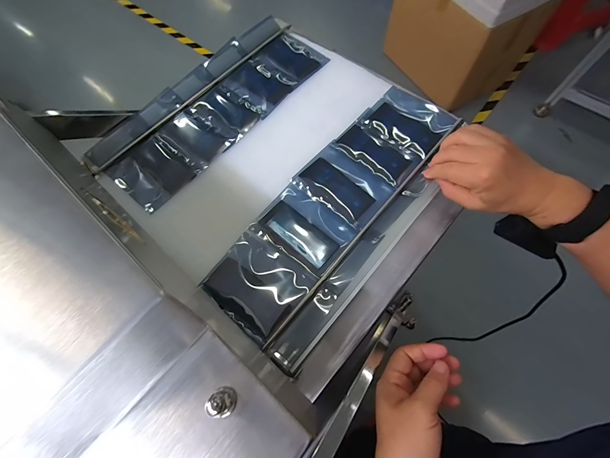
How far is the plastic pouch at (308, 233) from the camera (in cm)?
36.3
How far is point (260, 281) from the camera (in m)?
0.33
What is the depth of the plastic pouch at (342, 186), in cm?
38.4
